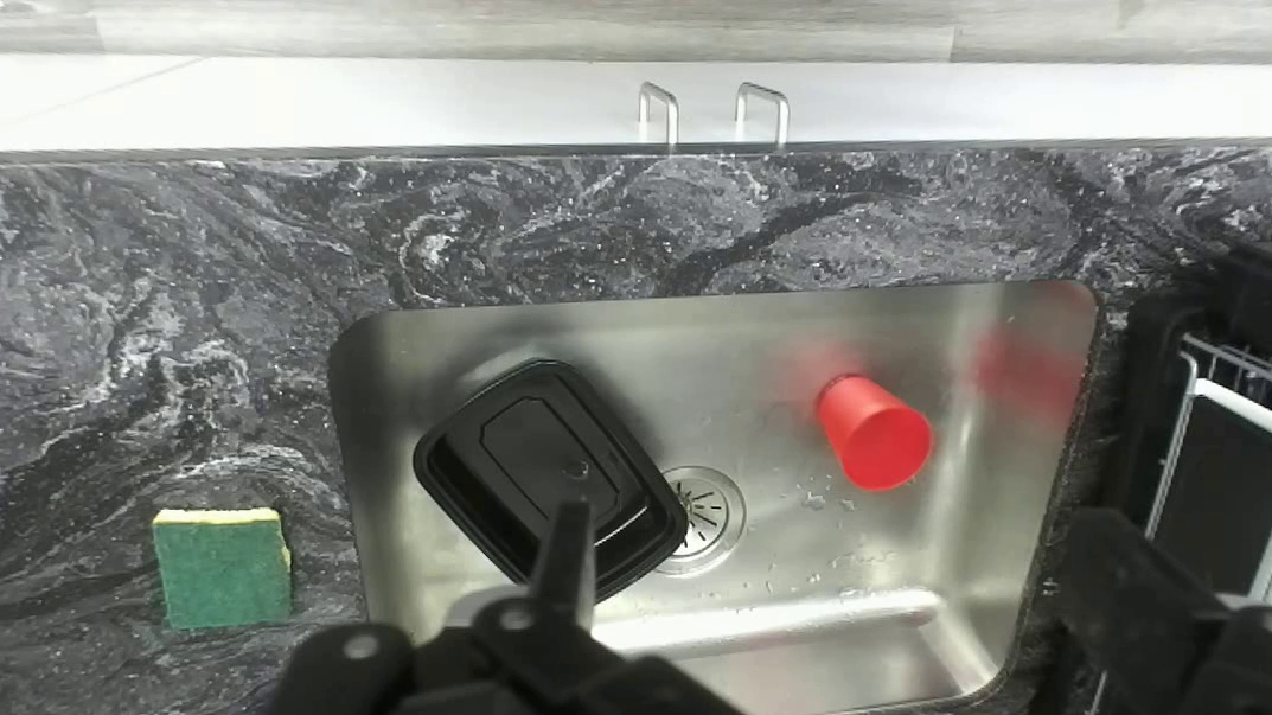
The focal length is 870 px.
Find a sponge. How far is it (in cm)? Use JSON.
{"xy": [227, 573], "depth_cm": 54.5}
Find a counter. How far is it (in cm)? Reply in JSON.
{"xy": [152, 331], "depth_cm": 47.9}
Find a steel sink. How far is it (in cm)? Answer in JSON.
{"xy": [746, 369], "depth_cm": 72.1}
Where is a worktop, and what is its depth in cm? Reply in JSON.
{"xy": [46, 331], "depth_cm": 46.9}
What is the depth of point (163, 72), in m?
0.493
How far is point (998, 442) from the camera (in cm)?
74.3
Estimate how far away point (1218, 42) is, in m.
0.645
